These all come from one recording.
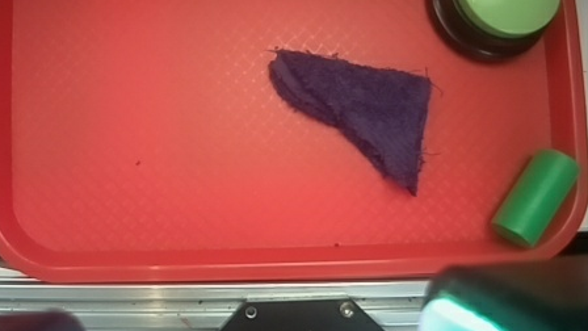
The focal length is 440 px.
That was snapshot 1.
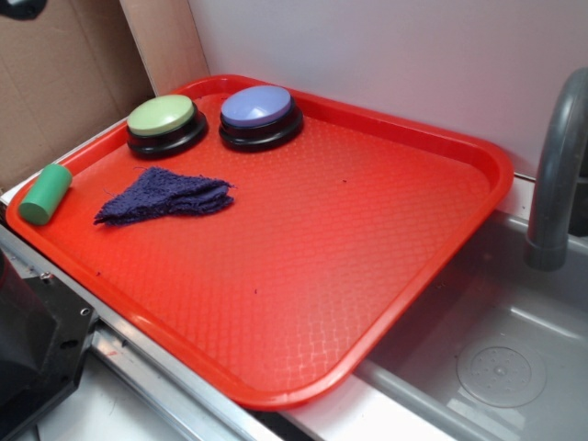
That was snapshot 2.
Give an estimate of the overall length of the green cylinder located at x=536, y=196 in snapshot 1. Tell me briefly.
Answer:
around 6.7 cm
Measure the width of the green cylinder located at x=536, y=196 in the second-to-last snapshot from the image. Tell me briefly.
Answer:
I'd say 3.3 cm.
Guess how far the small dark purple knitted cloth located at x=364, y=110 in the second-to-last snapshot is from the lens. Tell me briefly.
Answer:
Roughly 28.0 cm from the viewpoint.
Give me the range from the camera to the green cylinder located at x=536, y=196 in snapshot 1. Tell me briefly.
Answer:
27.4 cm from the camera.
